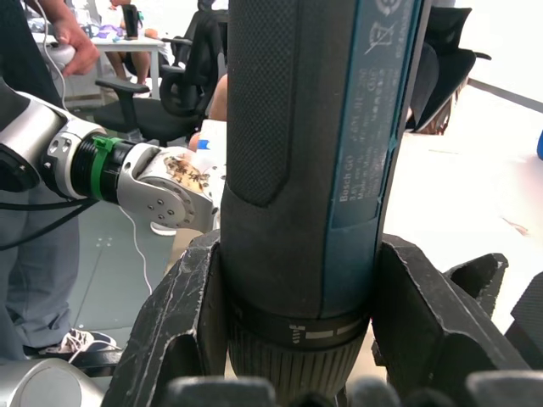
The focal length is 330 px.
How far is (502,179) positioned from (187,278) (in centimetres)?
61.8

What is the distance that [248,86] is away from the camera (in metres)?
0.059

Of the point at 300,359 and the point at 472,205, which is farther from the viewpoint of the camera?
the point at 472,205

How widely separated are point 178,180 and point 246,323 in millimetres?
206

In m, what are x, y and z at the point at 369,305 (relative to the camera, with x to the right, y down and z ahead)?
(0.023, 0.025, 0.079)

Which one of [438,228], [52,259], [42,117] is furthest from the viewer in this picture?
[52,259]

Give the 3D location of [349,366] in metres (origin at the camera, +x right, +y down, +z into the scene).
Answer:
(0.020, 0.042, 0.085)

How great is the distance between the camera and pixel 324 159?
58 mm

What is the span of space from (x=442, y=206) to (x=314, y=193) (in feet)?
1.451

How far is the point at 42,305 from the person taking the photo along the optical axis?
815mm

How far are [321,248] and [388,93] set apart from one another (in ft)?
0.099

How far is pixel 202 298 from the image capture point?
6.2 centimetres

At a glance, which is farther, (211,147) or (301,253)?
(211,147)

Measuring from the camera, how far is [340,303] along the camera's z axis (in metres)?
0.071

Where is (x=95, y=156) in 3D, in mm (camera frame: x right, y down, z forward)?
(-144, -36, 270)

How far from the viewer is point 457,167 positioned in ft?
1.858

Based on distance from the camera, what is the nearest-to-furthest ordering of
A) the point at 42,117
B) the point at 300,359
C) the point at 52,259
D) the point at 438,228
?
the point at 300,359 < the point at 42,117 < the point at 438,228 < the point at 52,259

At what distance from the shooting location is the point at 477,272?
140mm

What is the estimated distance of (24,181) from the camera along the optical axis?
0.262 meters

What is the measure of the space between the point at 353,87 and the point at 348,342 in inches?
2.18

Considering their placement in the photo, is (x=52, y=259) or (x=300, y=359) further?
(x=52, y=259)

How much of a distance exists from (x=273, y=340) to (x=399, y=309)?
0.028 metres

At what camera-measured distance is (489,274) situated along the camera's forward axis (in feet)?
0.446
